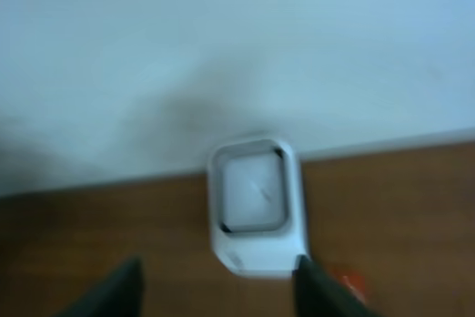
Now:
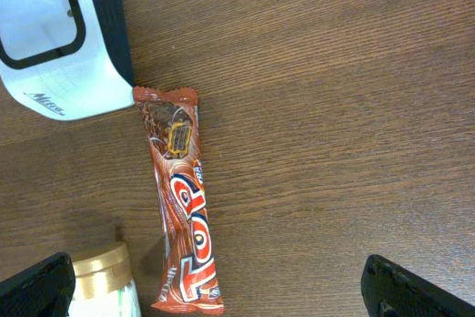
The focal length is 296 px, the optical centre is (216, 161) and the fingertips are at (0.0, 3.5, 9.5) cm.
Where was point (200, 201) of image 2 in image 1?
out of view
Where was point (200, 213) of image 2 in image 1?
out of view
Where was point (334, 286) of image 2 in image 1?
out of view
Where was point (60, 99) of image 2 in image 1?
[249, 262]
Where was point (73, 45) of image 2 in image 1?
[275, 224]
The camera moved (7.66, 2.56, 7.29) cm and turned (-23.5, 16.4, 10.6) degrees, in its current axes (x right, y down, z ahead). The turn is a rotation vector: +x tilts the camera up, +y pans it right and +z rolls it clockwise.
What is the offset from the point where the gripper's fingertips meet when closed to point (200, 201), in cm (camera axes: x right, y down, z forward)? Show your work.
Same point in image 1: out of view, so can't triangulate
Depth by eye ≈ 21.6 cm
Right of the camera = (x - centre x) × depth / focal length = (200 - 216) × 21.6 / 296 = -1.2 cm
Down from the camera = (y - centre y) × depth / focal length = (201 - 161) × 21.6 / 296 = 2.9 cm
Offset = (right, down, depth) - fingertips = (-1.2, 2.9, 21.6) - (0.0, 3.5, 9.5) = (-1.2, -0.6, 12.1) cm
Between the fingers? no
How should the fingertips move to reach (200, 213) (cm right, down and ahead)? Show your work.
Same point in image 1: out of view, so can't triangulate
Depth by eye ≈ 21.4 cm
Right of the camera = (x - centre x) × depth / focal length = (200 - 216) × 21.4 / 296 = -1.2 cm
Down from the camera = (y - centre y) × depth / focal length = (213 - 161) × 21.4 / 296 = 3.8 cm
Offset = (right, down, depth) - fingertips = (-1.2, 3.8, 21.4) - (0.0, 3.5, 9.5) = (-1.2, 0.3, 11.9) cm
Between the fingers? no
